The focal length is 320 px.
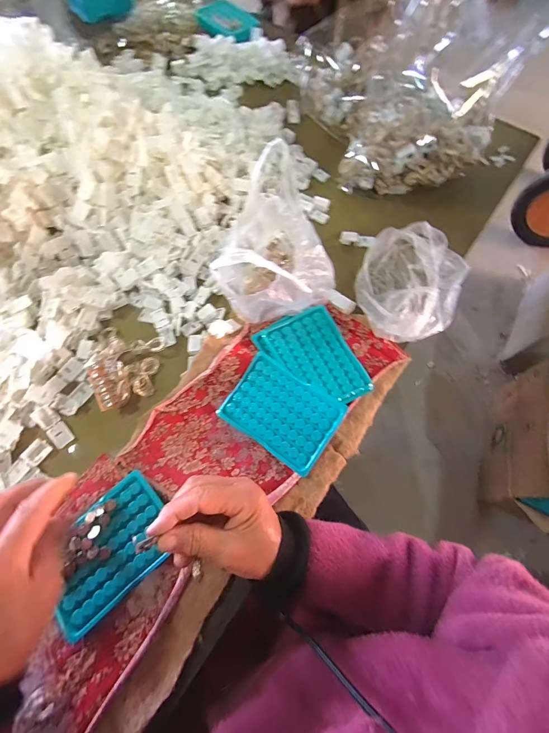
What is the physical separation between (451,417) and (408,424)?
0.606 feet

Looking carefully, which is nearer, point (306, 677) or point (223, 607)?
point (306, 677)

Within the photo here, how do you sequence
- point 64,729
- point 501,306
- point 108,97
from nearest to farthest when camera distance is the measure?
point 64,729 → point 108,97 → point 501,306

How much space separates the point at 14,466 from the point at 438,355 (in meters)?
1.255

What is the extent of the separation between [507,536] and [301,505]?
1041 mm

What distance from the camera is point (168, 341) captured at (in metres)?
0.433

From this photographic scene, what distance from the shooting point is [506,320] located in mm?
1284

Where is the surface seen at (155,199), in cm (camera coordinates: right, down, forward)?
(-18.1, -25.5, 49.0)

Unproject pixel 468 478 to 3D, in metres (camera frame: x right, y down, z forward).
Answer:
(0.659, 0.380, 1.089)

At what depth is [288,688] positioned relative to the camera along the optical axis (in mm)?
288

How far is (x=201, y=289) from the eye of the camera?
1.504 feet

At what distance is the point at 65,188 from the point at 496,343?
4.658ft

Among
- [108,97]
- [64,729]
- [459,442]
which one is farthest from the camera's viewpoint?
[459,442]

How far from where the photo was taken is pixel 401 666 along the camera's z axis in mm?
238

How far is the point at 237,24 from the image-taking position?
0.729 meters

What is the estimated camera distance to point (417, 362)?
3.902ft

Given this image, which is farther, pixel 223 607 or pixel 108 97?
pixel 108 97

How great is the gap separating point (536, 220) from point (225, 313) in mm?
1593

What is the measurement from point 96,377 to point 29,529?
17.4cm

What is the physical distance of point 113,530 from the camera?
33.8 centimetres

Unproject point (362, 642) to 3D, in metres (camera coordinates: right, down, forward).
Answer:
(0.074, 0.231, 0.269)

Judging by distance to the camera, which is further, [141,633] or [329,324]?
[329,324]

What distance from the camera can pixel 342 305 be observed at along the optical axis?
449mm
